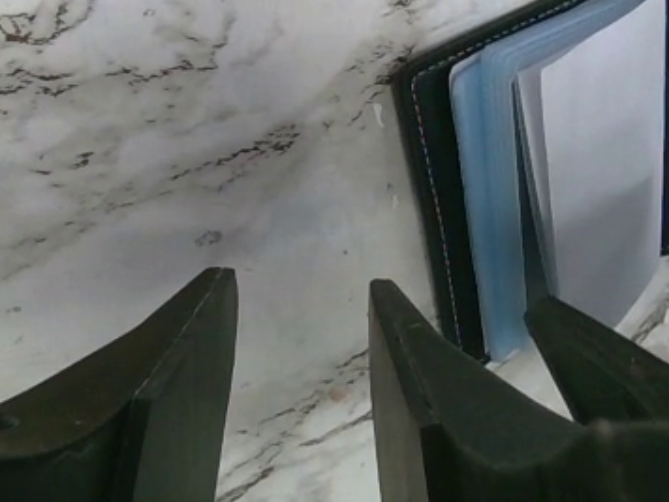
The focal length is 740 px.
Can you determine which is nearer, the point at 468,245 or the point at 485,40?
the point at 485,40

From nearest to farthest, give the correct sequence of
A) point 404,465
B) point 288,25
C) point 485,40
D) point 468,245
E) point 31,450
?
1. point 31,450
2. point 404,465
3. point 288,25
4. point 485,40
5. point 468,245

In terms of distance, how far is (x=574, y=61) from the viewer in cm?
17.6

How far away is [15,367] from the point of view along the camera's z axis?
0.539 ft

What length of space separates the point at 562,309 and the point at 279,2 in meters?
0.099

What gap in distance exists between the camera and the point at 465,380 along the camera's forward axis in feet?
0.303

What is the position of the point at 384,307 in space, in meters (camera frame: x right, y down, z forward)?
(0.008, 0.009, 0.126)

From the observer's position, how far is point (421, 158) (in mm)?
184

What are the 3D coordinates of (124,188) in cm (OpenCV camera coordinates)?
(-4.5, -1.3, 15.8)

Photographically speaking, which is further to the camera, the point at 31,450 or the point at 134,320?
the point at 134,320

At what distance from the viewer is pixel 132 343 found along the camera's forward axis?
0.104 metres

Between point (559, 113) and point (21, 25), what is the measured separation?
12.2cm

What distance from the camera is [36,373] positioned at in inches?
6.59

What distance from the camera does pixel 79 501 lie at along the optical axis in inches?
2.55

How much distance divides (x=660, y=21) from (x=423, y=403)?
0.158 meters

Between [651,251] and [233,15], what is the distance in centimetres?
15.5

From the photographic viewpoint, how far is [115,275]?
166 mm

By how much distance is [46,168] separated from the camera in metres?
0.148

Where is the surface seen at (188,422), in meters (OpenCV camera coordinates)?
(-0.022, 0.025, 0.111)

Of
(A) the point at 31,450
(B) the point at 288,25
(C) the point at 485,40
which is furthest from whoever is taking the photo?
(C) the point at 485,40

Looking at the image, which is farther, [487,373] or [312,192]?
[312,192]

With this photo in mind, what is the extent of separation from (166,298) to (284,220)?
0.034 meters

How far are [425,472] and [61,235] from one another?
0.111 metres
